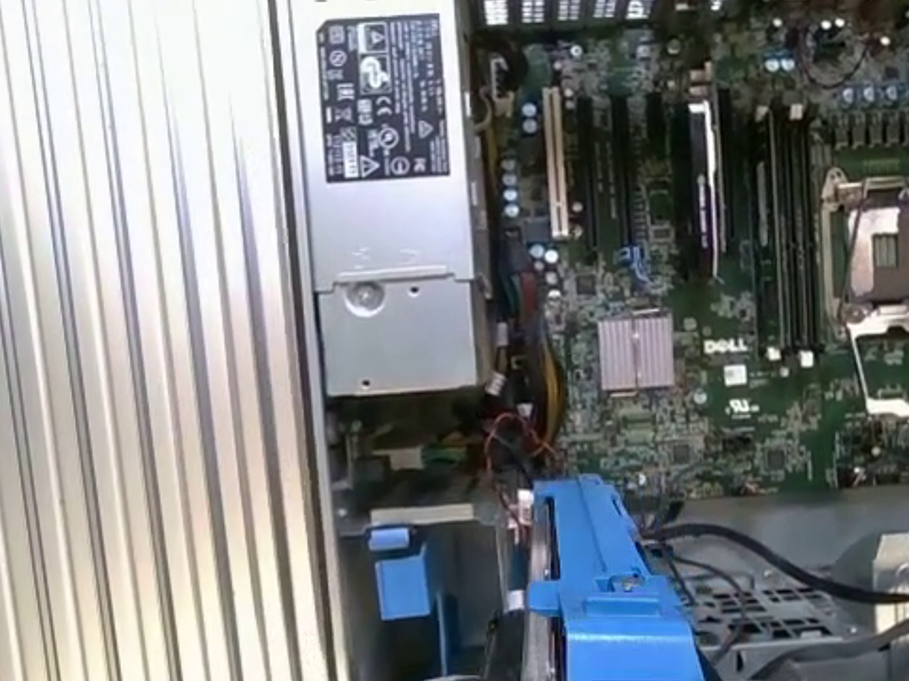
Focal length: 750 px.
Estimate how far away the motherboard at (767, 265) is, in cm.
45.2
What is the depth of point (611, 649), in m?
0.100
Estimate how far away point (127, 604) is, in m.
0.490
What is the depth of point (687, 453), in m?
0.461
